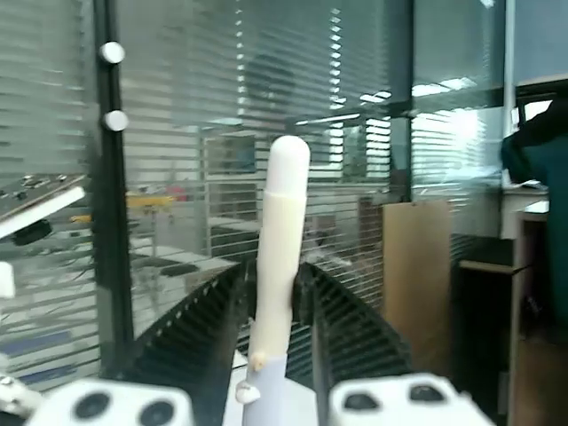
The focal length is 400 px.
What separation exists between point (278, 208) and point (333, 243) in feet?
2.98

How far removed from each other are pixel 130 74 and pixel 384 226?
77.9 cm

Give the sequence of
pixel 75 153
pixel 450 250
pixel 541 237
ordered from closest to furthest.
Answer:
pixel 75 153
pixel 541 237
pixel 450 250

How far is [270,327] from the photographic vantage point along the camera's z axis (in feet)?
0.43

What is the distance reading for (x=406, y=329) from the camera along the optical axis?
123.9 centimetres

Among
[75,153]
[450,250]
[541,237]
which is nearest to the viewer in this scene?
[75,153]

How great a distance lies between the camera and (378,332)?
0.322 feet

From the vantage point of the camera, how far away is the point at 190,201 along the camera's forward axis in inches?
28.78

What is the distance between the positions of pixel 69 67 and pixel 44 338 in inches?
15.57

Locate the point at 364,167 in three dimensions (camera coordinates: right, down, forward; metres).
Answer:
(0.230, -0.107, 1.084)

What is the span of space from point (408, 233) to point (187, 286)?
2.472 feet

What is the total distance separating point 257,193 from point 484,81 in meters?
1.22

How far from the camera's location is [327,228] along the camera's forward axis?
1.00 m

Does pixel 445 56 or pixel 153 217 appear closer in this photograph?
pixel 153 217

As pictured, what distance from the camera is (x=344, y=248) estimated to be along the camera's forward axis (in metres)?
1.05

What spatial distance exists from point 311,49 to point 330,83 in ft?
0.31

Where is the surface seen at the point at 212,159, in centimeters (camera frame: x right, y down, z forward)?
(-12.5, -9.0, 75.5)

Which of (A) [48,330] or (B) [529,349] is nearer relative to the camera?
(A) [48,330]

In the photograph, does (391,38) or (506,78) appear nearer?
(391,38)

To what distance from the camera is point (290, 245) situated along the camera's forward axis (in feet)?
0.42

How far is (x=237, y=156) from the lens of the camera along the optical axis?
0.80 m

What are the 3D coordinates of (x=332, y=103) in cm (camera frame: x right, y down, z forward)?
(12.9, -25.0, 97.2)

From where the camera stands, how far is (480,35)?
1.53m
